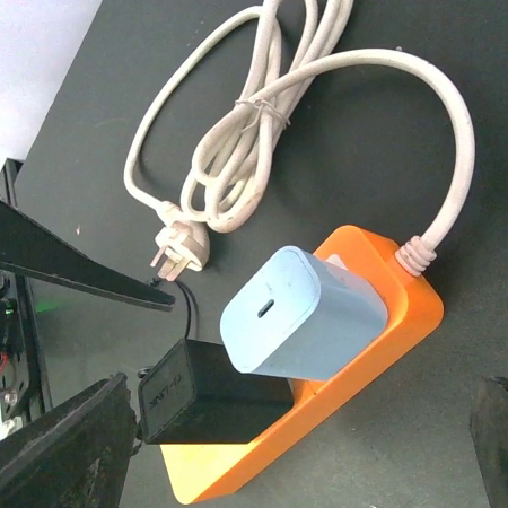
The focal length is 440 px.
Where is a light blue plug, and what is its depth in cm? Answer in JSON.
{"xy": [306, 314], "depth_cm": 13.1}
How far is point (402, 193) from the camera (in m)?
0.202
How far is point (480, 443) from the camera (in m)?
0.091
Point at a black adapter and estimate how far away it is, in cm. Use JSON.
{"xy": [195, 401], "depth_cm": 14.8}
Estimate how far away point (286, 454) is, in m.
0.216
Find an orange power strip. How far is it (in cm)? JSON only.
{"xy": [210, 471], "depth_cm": 20.3}
